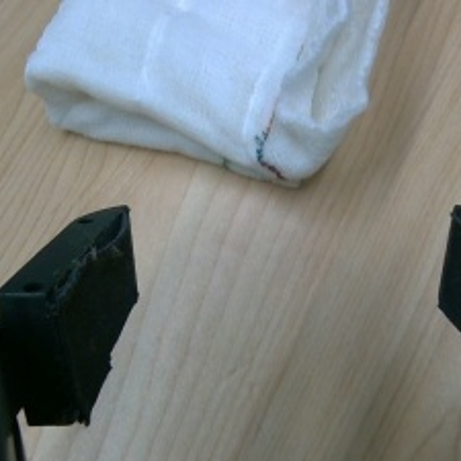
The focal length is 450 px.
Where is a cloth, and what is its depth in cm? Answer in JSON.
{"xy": [220, 78], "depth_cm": 15.8}
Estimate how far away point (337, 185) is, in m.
0.162
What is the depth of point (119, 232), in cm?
9.6
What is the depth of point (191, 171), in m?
0.178
